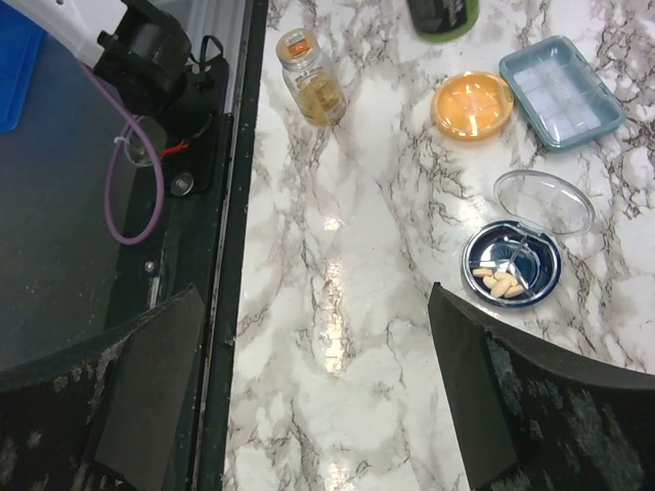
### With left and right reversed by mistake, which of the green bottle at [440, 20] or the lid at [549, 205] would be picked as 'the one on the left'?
the lid

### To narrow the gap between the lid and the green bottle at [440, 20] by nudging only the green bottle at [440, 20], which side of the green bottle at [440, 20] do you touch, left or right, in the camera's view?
left

